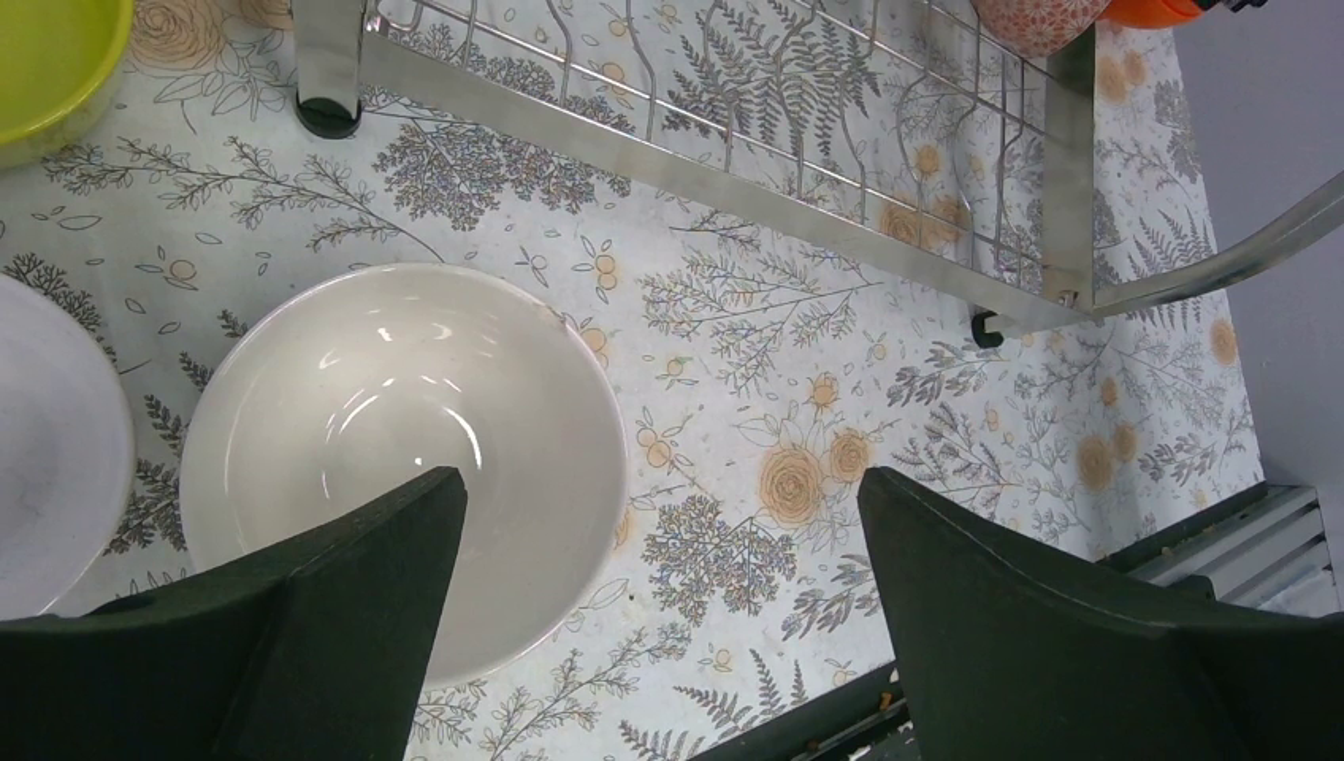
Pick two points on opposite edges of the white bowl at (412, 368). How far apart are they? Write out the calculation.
Physical size ≈ 11.4 cm
Edges: (224, 363), (609, 553)
Size in pixels = sqrt((609 - 224)^2 + (553 - 363)^2) = 429 px
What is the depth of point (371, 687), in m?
0.102
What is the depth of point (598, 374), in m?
0.208
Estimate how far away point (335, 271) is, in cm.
26.3
